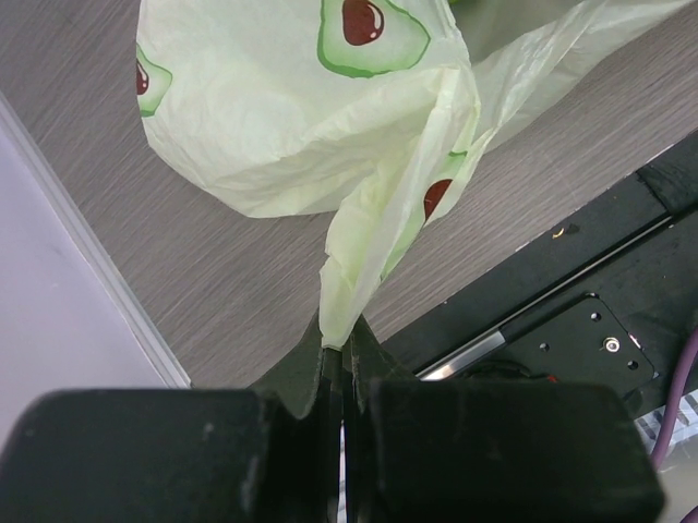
[request] Is point [476, 354] nearer the camera than point [202, 196] is? True or false?
[reply] true
[request] I'd like the distance from the camera to point [527, 174].
[reply] 302 millimeters
[request] What's the as-the-crow-flies distance from point [527, 174] to point [2, 170]?
[reply] 546 millimeters
[request] How far away from the viewer does point [616, 192] sit?
[reply] 300 millimeters
